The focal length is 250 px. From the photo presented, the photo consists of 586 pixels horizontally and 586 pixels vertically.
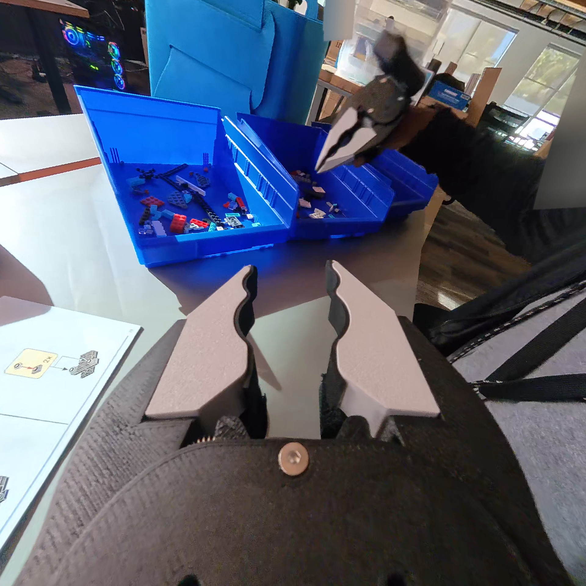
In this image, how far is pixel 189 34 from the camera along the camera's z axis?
1.547ft

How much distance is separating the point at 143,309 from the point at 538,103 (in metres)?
7.658

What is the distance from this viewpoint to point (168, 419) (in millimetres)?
62

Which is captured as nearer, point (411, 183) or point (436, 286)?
point (411, 183)

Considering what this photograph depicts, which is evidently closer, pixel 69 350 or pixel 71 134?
pixel 69 350

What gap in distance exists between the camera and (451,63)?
2.013m

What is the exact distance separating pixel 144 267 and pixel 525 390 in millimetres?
429

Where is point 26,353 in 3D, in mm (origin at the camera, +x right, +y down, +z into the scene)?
(-230, 52, 212)

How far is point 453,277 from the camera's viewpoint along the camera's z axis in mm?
2166

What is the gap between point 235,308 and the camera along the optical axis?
98mm

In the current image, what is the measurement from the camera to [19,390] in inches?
7.66

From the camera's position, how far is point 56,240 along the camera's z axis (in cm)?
29.5

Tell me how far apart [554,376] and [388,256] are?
31.8 cm

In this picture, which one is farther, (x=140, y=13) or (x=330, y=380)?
(x=140, y=13)

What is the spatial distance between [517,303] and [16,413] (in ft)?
1.598

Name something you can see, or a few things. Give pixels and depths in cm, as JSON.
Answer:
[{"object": "dark sleeve", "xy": [460, 158], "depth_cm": 42.5}, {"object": "white table", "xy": [79, 222], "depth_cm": 32.3}, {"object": "blue foam bag", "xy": [222, 57], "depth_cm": 47.4}, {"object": "open instruction booklet", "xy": [47, 380], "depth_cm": 20.4}]

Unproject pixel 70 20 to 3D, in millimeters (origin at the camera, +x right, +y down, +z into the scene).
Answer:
(-2015, -2466, 2228)

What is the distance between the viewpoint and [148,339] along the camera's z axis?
251mm
